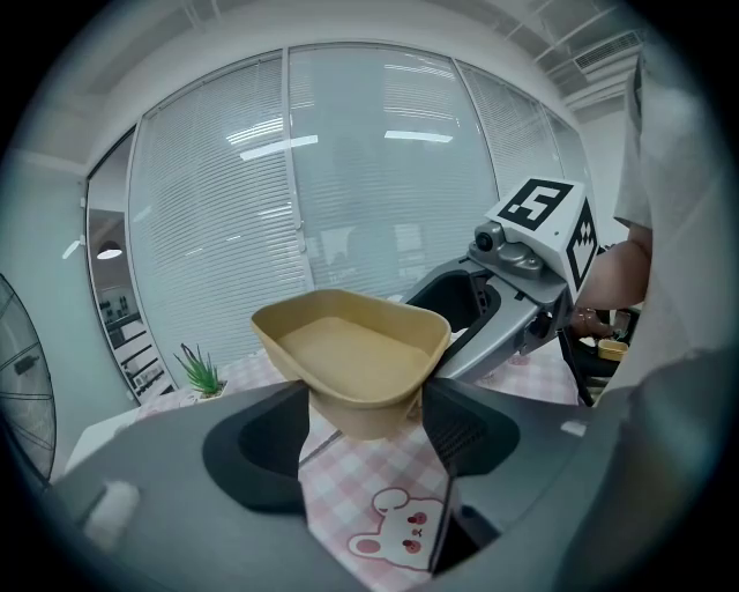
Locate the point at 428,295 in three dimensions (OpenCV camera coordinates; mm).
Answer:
(63, 0, 181)

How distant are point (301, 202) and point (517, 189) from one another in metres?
0.76

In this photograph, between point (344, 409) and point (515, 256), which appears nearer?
point (344, 409)

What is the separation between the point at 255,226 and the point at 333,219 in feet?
1.14

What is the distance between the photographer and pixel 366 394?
101 mm

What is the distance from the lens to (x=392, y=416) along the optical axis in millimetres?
81

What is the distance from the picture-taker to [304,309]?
157mm

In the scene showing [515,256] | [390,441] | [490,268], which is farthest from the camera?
[390,441]

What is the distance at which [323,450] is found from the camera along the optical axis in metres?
0.18

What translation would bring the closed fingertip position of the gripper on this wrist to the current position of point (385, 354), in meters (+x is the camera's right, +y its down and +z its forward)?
(0.004, -0.008, 0.019)

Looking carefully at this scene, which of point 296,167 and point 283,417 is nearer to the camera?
point 283,417

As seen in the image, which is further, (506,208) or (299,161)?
(299,161)

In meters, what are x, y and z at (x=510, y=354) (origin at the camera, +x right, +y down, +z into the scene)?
(0.101, 0.043, 0.101)

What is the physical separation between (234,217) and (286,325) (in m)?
0.81

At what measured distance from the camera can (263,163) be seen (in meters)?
0.60

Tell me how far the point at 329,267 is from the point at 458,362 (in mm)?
715

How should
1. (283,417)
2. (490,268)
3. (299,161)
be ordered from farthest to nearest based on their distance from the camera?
(299,161) → (490,268) → (283,417)

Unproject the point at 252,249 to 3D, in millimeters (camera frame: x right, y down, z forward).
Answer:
(-522, -204, 675)

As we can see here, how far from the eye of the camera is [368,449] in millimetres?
176

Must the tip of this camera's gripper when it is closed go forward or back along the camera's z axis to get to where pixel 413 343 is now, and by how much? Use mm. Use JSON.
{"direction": "forward", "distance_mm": 22}

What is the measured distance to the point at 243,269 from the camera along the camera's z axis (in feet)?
2.25

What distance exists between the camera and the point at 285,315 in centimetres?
14.7

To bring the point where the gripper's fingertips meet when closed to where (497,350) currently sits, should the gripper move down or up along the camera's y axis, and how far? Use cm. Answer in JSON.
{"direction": "up", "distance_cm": 1.8}

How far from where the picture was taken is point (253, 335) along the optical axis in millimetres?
755

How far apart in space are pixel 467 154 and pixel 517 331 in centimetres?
112.6

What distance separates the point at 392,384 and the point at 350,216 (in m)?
0.74

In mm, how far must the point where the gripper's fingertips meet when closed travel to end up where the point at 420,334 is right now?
42
